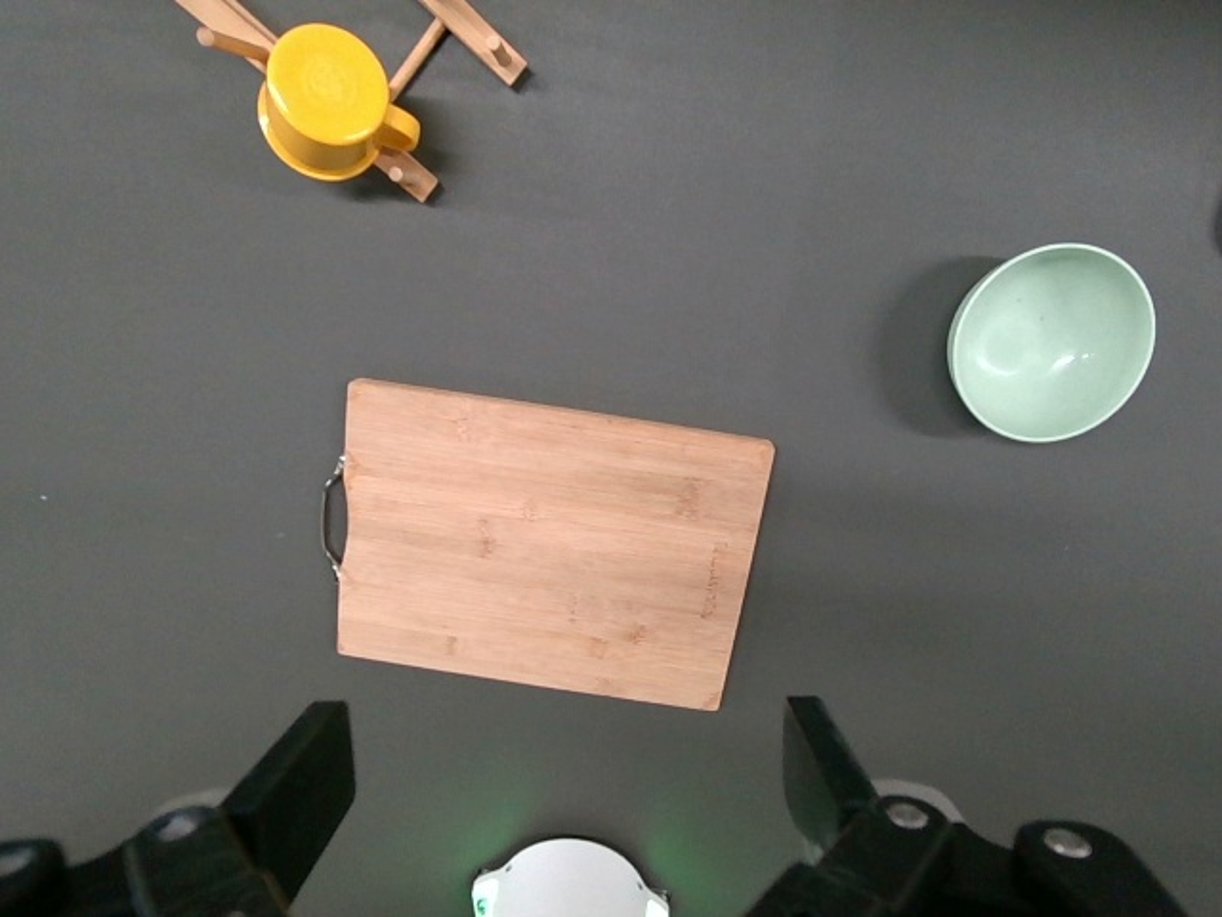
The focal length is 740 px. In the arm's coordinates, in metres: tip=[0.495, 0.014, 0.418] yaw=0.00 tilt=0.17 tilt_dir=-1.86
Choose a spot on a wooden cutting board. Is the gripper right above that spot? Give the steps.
Wooden cutting board: pixel (541, 545)
Where the gripper would land: (629, 411)
Gap right in the image ≈ -0.072 m
Gap up in the image ≈ -0.106 m
Image right, in the arm's axes = (cos(yaw), sin(yaw)) = (cos(0.00), sin(0.00)) = (1.000, 0.000)
Image up, in the arm's axes = (-sin(yaw), cos(yaw)) = (0.000, 1.000)
Move = gap right × image right + gap up × image up = -0.072 × (1.000, 0.000) + (-0.106) × (0.000, 1.000) = (-0.072, -0.106) m
Goal = tip + move = (0.495, 0.014) + (-0.072, -0.106) = (0.423, -0.092) m
Length of the move = √((-0.072)² + (-0.106)²) = 0.128 m
Lined up (within 0.02 m)? 0.128 ≥ 0.02, so no
